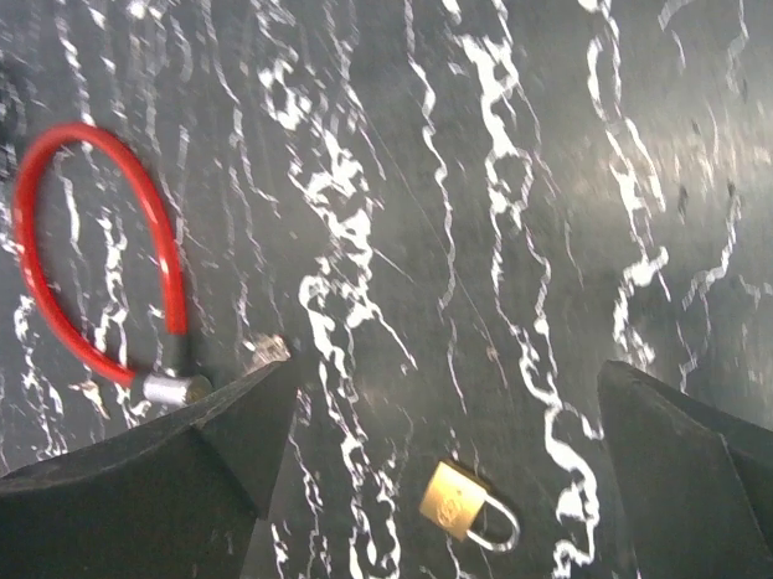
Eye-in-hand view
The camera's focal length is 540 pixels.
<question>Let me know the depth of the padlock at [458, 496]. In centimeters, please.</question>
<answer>30.2</answer>
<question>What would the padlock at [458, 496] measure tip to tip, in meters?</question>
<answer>0.057</answer>
